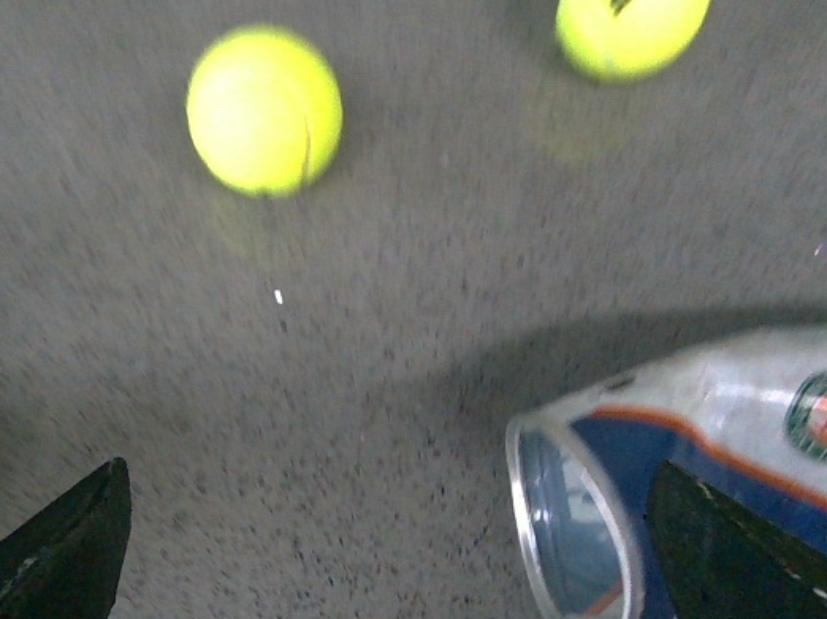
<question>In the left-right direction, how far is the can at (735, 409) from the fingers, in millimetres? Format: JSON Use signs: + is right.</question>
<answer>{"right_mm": 122}</answer>
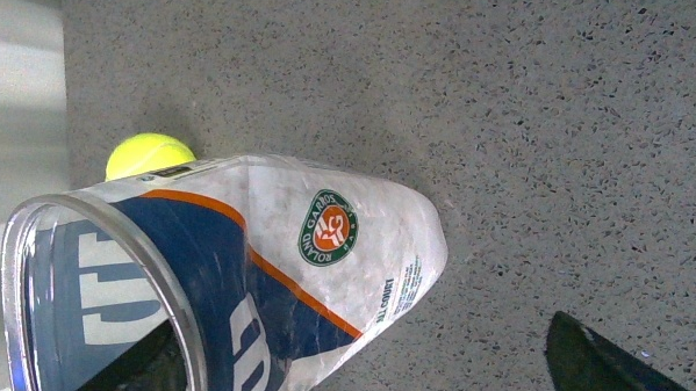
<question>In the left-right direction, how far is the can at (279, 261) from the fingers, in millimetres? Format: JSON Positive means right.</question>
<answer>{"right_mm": -22}</answer>
